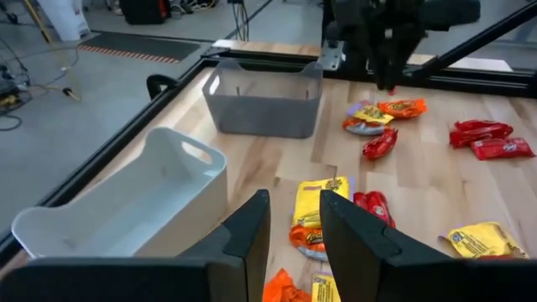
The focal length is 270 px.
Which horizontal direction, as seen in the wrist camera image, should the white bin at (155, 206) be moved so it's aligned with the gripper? Right.
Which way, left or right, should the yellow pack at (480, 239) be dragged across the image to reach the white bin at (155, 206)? Left.
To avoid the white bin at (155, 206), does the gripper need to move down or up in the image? Up.
